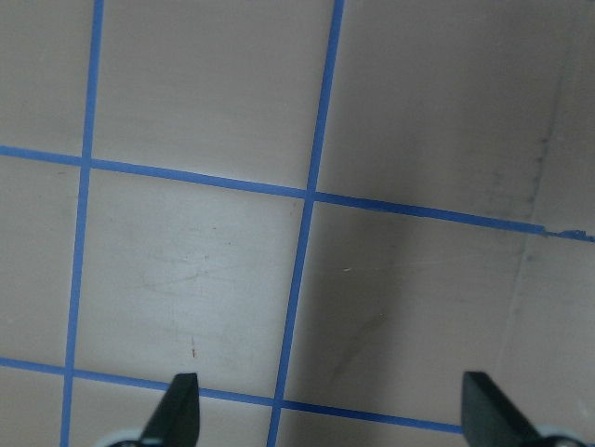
- What's the z-distance of pixel (72,222) from the camera? Use a full sentence.
- Along the camera's viewing axis, pixel (72,222) is 0.469 m out.
- Tell me how far into the scene pixel (498,63) sits, measured from the camera. Use a full sentence.
- The camera is separated from pixel (498,63) by 0.437 m.
- From the camera's point of view, is pixel (204,344) more than 1 m away? (yes/no)
- No
- How far back from the lens is pixel (58,67)? Use a full sentence.
- The estimated depth of pixel (58,67) from the camera is 0.446 m.
- camera to pixel (310,216) distance pls
Use a full sentence.
- The distance from the camera to pixel (310,216) comes out to 0.463 m.
- If you measured straight from pixel (498,63) to pixel (337,423) with a ruler, what would you get? Use a full sentence.
- Going straight from pixel (498,63) to pixel (337,423) covers 0.429 m.
- Range to pixel (81,176)? Use a full sentence.
- Measured from the camera, pixel (81,176) is 0.462 m away.
